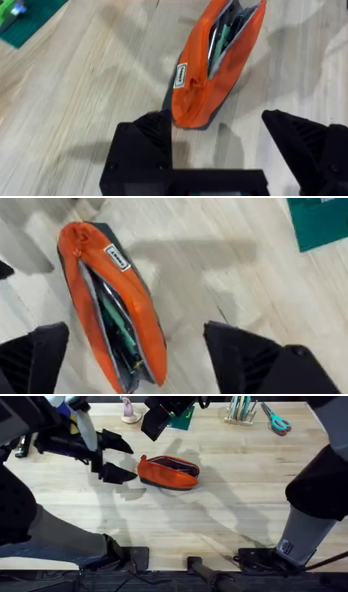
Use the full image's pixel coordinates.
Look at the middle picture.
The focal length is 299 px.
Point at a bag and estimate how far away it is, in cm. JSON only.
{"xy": [143, 326], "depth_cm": 34.0}
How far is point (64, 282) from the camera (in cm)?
42.3
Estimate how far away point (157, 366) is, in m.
0.350
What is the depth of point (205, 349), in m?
0.432
